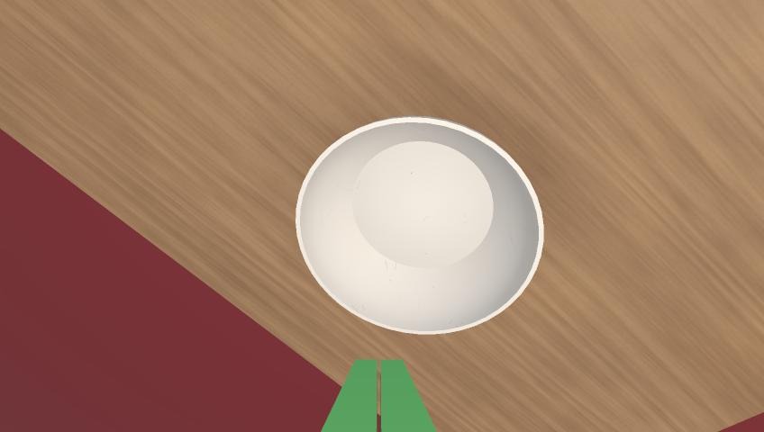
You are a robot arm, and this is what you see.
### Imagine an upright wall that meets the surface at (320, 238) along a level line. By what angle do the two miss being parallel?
28°.

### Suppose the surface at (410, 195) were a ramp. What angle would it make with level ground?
0°.

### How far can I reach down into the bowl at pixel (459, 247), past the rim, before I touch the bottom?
2.4 centimeters.

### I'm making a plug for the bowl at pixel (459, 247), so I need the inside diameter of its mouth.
8.7 centimeters.

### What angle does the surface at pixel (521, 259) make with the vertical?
24°.

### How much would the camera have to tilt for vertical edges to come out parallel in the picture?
61°.

